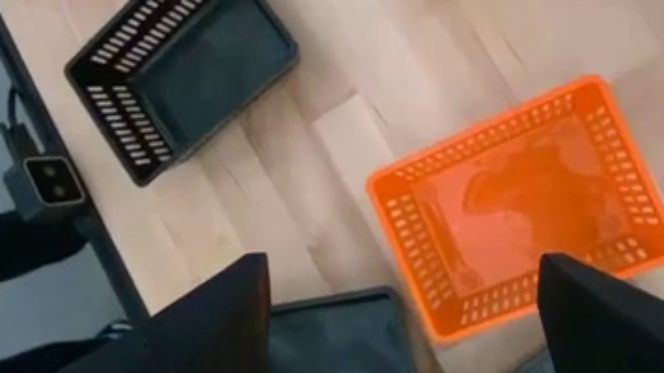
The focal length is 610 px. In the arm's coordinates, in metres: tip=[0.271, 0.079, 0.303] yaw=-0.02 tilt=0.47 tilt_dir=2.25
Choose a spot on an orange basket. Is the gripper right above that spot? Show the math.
Orange basket: pixel (528, 187)
Going straight down, the gripper lands at: (519, 199)
Gap right in the image ≈ 0.006 m
Gap up in the image ≈ 0.008 m
Image right, in the arm's axes = (cos(yaw), sin(yaw)) = (cos(-0.02), sin(-0.02)) = (1.000, -0.020)
Image up, in the arm's axes = (-sin(yaw), cos(yaw)) = (0.020, 1.000)
Move = gap right · image right + gap up · image up = 0.006 · (1.000, -0.020) + 0.008 · (0.020, 1.000) = (0.006, 0.008) m
New position = tip + move = (0.271, 0.079) + (0.006, 0.008) = (0.277, 0.087) m
Length of the move = √(0.006² + 0.008²) = 0.010 m
Lined up (within 0.02 m)? 0.010 < 0.02, so yes
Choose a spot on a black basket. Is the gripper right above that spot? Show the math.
Black basket: pixel (193, 49)
Going straight down, the gripper lands at: (519, 199)
Gap right in the image ≈ -0.250 m
Gap up in the image ≈ 0.114 m
Image right, in the arm's axes = (cos(yaw), sin(yaw)) = (cos(-0.02), sin(-0.02)) = (1.000, -0.020)
Image up, in the arm's axes = (-sin(yaw), cos(yaw)) = (0.020, 1.000)
Move = gap right · image right + gap up · image up = -0.250 · (1.000, -0.020) + 0.114 · (0.020, 1.000) = (-0.248, 0.119) m
New position = tip + move = (0.271, 0.079) + (-0.248, 0.119) = (0.023, 0.198) m
Length of the move = √((-0.248)² + 0.119²) = 0.275 m
Lined up (within 0.02 m)? 0.275 ≥ 0.02, so no
